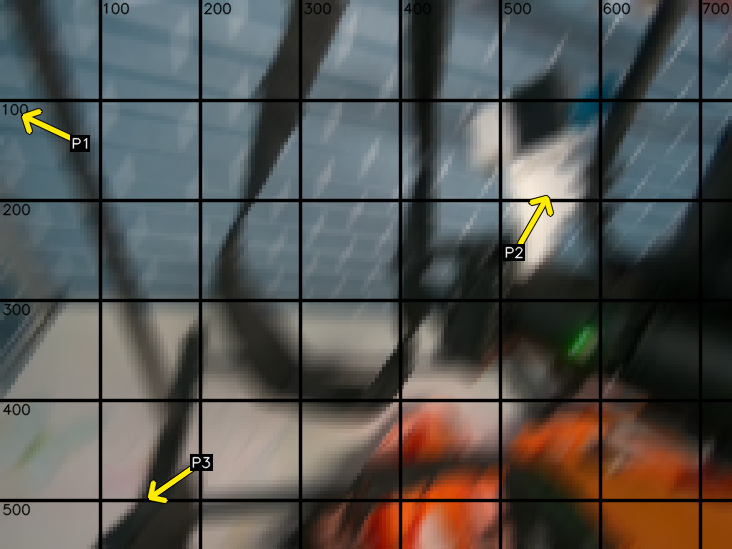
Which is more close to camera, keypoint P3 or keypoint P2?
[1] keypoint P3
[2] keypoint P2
[1]
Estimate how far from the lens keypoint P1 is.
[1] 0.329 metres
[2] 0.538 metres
[1]
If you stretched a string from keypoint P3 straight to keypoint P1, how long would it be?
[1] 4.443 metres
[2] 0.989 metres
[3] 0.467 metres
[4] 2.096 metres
[3]
